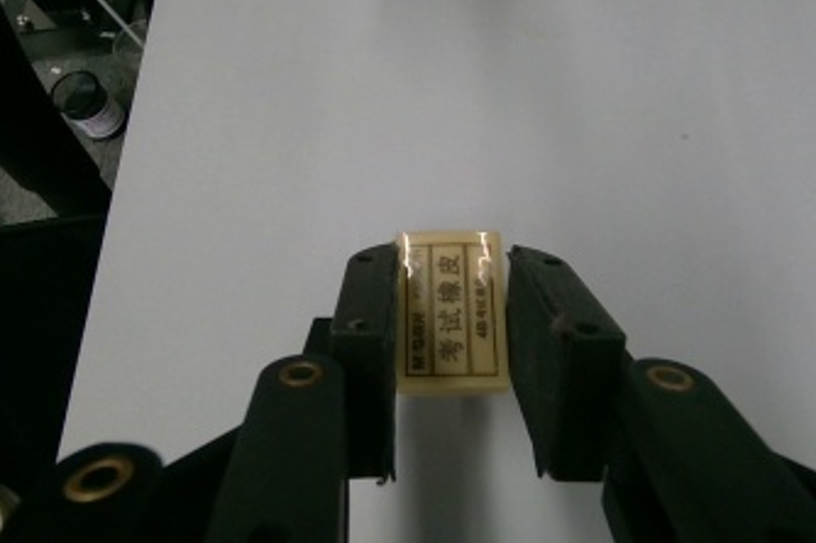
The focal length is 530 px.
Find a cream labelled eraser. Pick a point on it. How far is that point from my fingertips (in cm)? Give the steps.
Where the fingertips would meet: pixel (442, 280), depth ≈ 11.2 cm
Cream labelled eraser: pixel (453, 346), depth ≈ 8.5 cm
Forward = object depth - fingertip depth = 8.5 - 11.2 = -2.7 cm
Right of the fingertips ≈ 0.0 cm
Down from the fingertips ≈ 0.9 cm
Total distance = √(forward² + right² + down²) = √((-2.7)² + 0.0² + 0.9²) = 2.8 cm
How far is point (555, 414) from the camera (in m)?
0.07
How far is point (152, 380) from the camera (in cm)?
13.3
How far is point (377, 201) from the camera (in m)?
0.14
